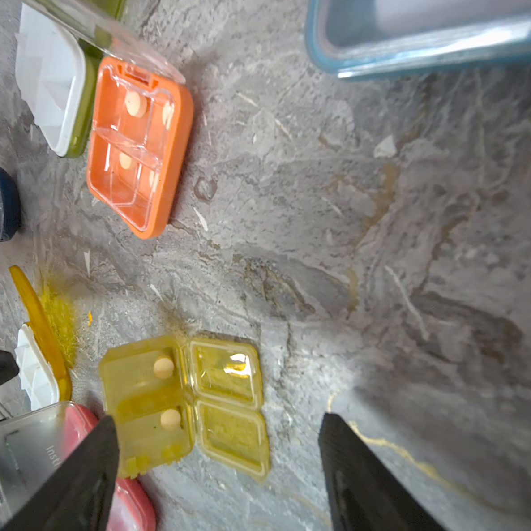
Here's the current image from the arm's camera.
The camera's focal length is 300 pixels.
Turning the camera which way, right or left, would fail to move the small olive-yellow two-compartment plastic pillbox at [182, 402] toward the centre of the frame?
right
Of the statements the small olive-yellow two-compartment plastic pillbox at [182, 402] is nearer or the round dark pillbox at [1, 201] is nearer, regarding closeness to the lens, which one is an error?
the round dark pillbox is nearer
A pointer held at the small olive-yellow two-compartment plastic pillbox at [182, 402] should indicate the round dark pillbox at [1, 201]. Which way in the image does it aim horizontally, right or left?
left
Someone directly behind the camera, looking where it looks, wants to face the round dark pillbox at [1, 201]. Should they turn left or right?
left
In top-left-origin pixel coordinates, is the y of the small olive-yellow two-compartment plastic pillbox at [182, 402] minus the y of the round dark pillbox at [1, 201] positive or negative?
positive
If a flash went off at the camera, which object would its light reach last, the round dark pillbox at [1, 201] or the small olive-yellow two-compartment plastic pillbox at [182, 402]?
the round dark pillbox
